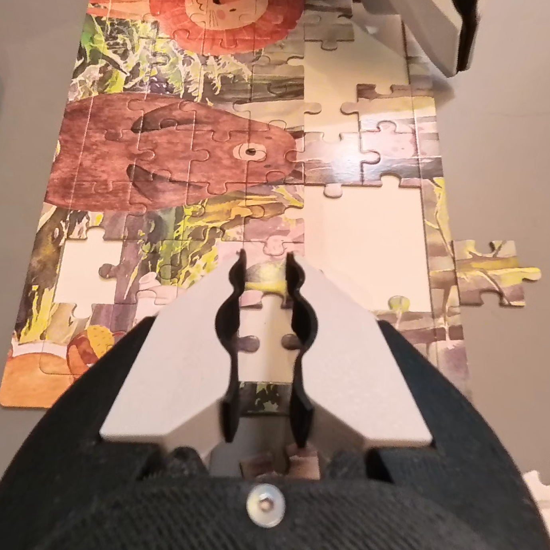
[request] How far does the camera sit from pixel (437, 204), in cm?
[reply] 17.5 centimeters
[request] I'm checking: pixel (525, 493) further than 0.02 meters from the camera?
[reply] yes
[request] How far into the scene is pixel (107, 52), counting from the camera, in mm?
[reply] 203 millimeters
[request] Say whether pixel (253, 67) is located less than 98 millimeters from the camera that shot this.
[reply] no
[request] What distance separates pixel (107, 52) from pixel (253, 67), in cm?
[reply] 9.3 centimeters
